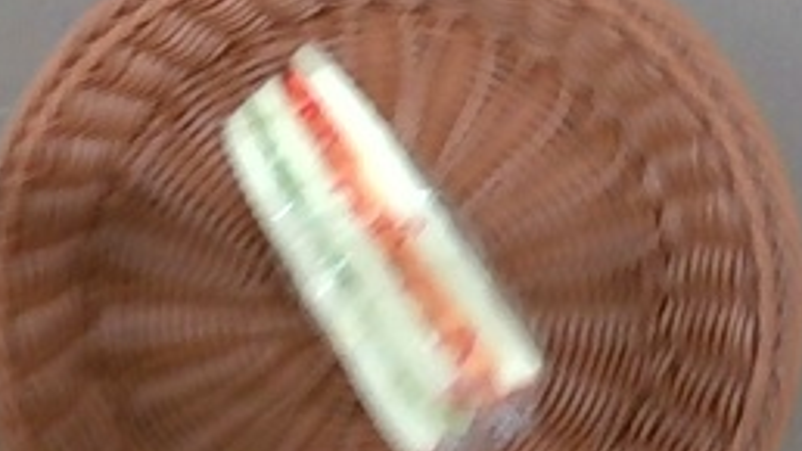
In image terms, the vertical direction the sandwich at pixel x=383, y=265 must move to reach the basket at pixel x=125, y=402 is down.
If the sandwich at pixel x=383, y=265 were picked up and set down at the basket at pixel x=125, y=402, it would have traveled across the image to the left.
